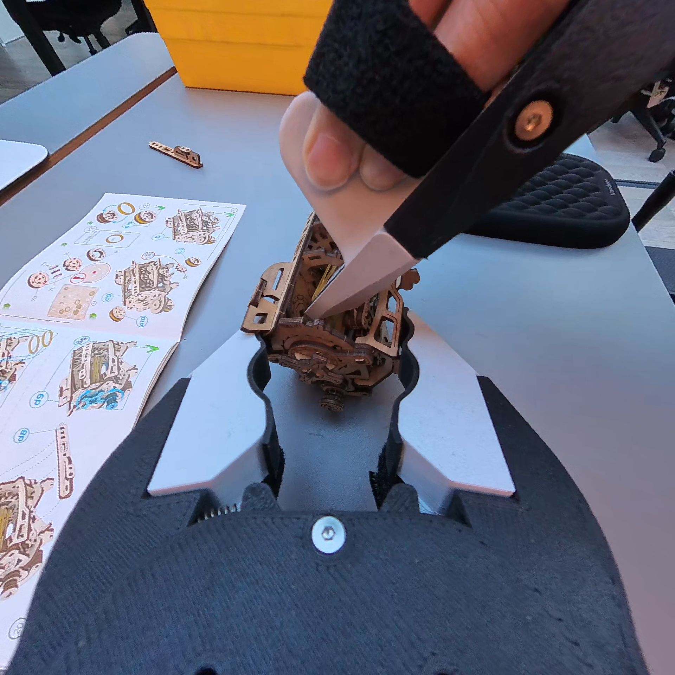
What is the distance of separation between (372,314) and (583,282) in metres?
0.195

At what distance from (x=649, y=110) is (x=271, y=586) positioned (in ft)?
10.321

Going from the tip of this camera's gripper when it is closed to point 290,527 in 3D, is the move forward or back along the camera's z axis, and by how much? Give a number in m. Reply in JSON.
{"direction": "back", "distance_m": 0.102}

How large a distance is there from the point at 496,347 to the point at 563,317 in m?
0.061

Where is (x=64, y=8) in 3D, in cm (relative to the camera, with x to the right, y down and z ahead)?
(-168.9, -203.5, 175.4)

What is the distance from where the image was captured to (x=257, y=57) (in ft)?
1.202

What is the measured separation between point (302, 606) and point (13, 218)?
393 millimetres

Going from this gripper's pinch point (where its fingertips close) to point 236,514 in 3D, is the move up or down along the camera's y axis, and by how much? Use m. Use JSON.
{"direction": "down", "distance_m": 0.048}

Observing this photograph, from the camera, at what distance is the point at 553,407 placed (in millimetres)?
169

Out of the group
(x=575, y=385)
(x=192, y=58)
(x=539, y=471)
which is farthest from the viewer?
(x=192, y=58)

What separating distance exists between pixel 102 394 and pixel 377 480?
0.549ft

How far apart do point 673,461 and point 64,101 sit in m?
0.721

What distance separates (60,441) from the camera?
0.513ft

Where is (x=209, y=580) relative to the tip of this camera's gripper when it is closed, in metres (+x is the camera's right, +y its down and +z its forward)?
(-0.020, 0.053, -0.108)

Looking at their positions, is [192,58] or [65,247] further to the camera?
[192,58]

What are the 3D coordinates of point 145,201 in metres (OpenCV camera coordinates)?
(-0.185, -0.131, 0.273)

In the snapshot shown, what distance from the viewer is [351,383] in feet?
0.478

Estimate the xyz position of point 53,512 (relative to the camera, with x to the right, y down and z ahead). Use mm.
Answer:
(-141, 86, 140)

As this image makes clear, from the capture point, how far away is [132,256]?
0.229m

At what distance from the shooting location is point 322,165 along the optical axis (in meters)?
0.080

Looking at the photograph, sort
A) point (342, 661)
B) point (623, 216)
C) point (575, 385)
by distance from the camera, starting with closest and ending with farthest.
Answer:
point (342, 661) → point (575, 385) → point (623, 216)

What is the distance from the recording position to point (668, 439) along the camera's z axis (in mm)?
160

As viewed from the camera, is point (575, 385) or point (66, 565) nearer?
point (66, 565)

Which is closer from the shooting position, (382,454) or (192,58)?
(382,454)

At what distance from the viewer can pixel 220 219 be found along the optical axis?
259mm

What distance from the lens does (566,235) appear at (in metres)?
0.232

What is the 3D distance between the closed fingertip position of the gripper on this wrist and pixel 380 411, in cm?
6.6
